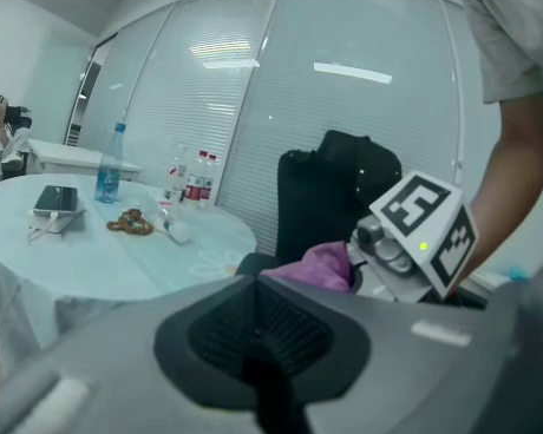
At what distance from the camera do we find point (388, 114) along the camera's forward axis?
68.3cm

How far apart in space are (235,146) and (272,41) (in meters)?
0.679

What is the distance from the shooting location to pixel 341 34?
0.647 metres

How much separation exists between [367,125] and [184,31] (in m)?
1.531

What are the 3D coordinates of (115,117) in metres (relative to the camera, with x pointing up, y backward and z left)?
(0.880, -1.091, 1.427)

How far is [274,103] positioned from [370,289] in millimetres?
905

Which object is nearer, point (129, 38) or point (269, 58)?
point (269, 58)

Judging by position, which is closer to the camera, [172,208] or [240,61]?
[172,208]

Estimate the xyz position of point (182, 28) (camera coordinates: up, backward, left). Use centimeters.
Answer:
(150.9, -83.6, 67.9)

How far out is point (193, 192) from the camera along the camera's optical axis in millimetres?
647

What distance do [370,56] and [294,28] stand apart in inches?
18.10

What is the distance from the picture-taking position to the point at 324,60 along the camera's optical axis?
0.699 m

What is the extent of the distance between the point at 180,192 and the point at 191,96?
0.731 m

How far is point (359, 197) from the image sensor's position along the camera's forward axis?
0.580 metres

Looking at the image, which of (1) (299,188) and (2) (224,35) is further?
(2) (224,35)

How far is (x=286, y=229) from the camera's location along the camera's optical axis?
60.5cm

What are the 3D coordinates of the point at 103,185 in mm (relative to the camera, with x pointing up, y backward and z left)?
(72, -366, 471)

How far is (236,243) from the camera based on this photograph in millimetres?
475

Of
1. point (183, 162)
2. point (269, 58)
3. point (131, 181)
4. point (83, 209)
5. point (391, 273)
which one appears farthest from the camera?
point (131, 181)

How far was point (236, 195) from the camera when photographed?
0.897 m

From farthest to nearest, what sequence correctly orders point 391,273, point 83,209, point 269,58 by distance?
point 269,58 > point 83,209 > point 391,273

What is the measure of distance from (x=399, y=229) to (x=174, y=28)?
195.9 cm

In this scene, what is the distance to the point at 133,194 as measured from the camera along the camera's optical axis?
0.563 m
